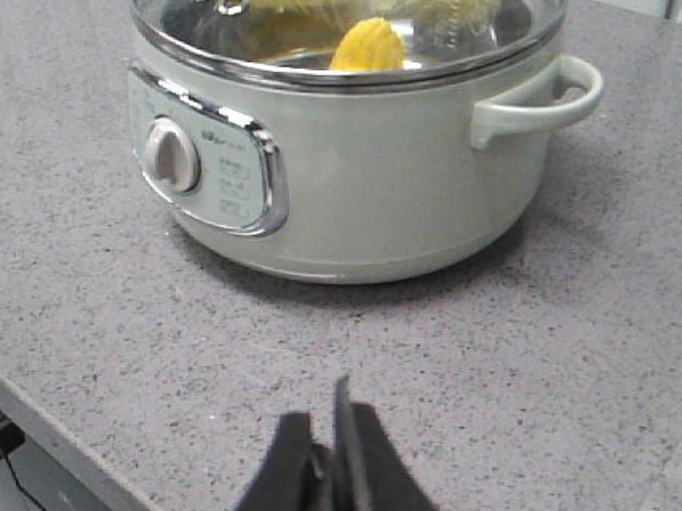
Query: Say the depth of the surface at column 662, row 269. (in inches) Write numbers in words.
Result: Eighteen inches.
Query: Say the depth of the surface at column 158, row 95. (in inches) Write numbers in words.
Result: Fifteen inches.
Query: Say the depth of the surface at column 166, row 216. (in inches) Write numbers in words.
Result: Twenty inches.
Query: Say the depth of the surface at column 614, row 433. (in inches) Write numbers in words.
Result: Fifteen inches.
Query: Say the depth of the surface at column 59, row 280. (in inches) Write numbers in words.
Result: Eighteen inches.
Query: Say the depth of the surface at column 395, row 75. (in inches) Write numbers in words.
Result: Fourteen inches.
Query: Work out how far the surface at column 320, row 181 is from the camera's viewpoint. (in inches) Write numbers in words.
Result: Fifteen inches.
